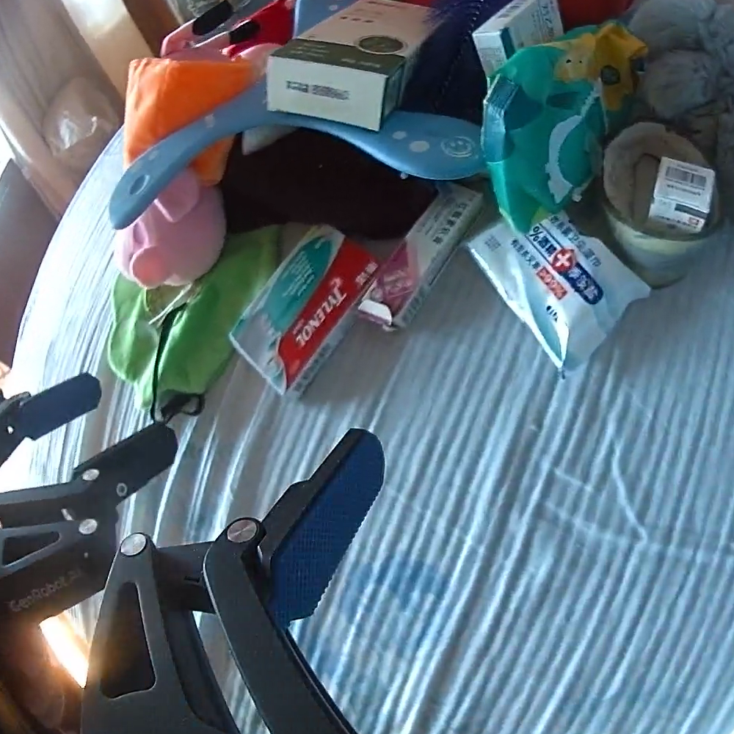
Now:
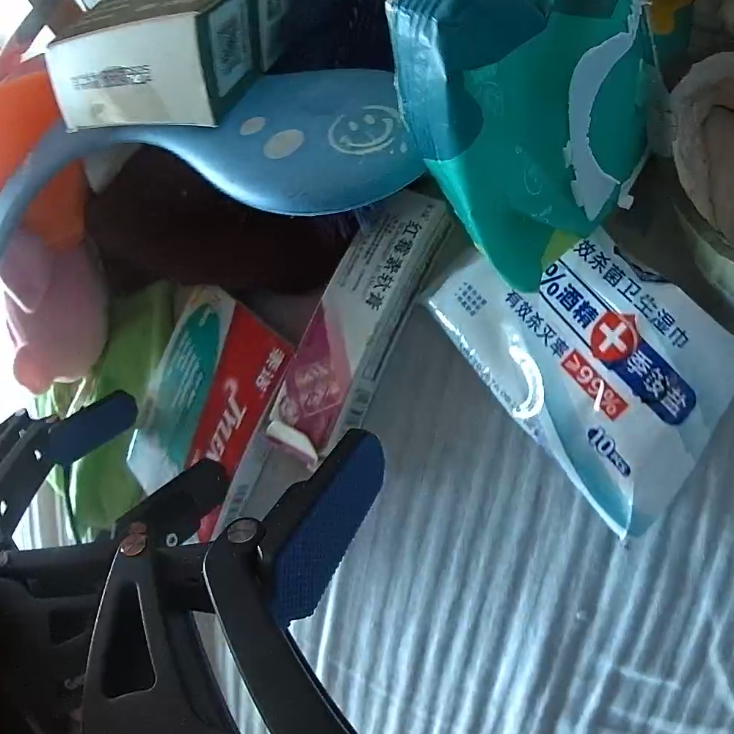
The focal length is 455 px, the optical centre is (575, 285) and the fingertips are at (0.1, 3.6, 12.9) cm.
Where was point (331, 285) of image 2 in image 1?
[412, 230]
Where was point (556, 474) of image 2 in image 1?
[529, 334]
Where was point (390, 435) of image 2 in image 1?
[434, 317]
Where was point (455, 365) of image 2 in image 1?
[479, 279]
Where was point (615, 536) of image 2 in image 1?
[557, 371]
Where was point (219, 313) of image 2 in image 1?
[332, 241]
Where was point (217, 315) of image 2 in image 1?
[330, 242]
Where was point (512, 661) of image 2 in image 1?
[487, 459]
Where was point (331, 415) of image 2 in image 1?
[404, 297]
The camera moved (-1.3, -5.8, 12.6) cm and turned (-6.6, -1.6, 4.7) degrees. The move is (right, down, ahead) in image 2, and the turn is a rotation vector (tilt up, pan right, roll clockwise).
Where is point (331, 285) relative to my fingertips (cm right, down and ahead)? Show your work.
Match in image 1: (412, 230)
Lens distortion: large, but it mostly cancels out here
Without the rotation = (412, 230) rotated by (6.6, 1.6, -4.7) degrees = (417, 190)
Parallax in y = 190 − 285 = -95 px
Pixels from centre = 190 − 285 = -95 px
Depth = (focal length × move down − pixels from centre × move ahead) / parallax = (455 × (-5.8) − (-95) × 12.6) / (-95) = (-2639 − (-1197)) / (-95) = -1442 / (-95) = 15.2 cm
Right of the camera ≈ -9.1 cm
Down from the camera ≈ 0.0 cm
Offset = (right, down, depth) − fingertips = (-9.1, 0.0, 15.2) − (0.1, 3.6, 12.9) = (-9.2, -3.6, 2.3) cm
If I closed now, would that point be between the fingertips? no
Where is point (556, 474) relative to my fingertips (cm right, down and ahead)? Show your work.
Match in image 1: (529, 334)
Lens distortion: small
Without the rotation = (529, 334) rotated by (6.6, 1.6, -4.7) degrees = (544, 284)
Parallax in y = 284 − 474 = -190 px
Pixels from centre = 284 − 285 = -1 px
Depth = (focal length × move down − pixels from centre × move ahead) / parallax = (455 × (-5.8) − (-1) × 12.6) / (-190) = (-2639 − (-12.6)) / (-190) = -2626.4 / (-190) = 13.8 cm
Right of the camera ≈ -0.6 cm
Down from the camera ≈ 6.1 cm
Offset = (right, down, depth) − fingertips = (-0.6, 6.1, 13.8) − (0.1, 3.6, 12.9) = (-0.7, 2.5, 0.9) cm
If I closed now, would that point be between the fingertips? no
